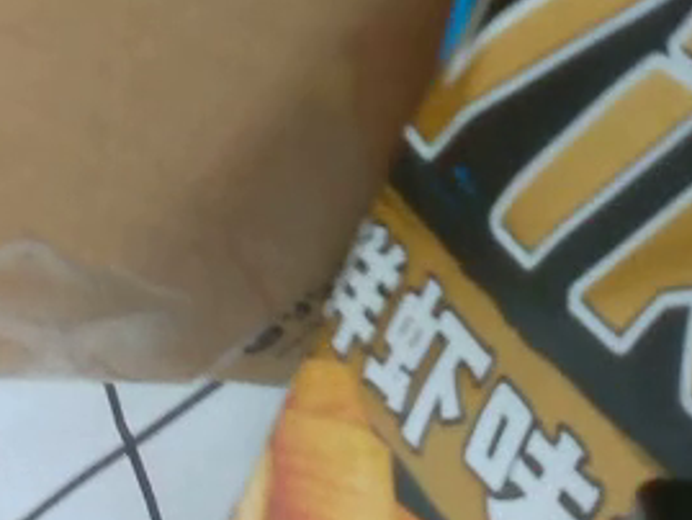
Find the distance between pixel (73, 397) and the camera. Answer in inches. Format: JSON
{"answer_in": 14}
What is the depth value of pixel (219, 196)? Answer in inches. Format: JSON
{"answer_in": 8}
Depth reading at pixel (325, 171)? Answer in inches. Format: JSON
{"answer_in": 9}
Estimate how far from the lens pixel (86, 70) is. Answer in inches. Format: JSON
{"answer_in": 7}
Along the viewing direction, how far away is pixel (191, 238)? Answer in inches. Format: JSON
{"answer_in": 8}
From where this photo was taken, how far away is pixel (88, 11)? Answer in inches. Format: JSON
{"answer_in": 7}
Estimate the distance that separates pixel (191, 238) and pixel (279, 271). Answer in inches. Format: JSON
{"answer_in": 1}
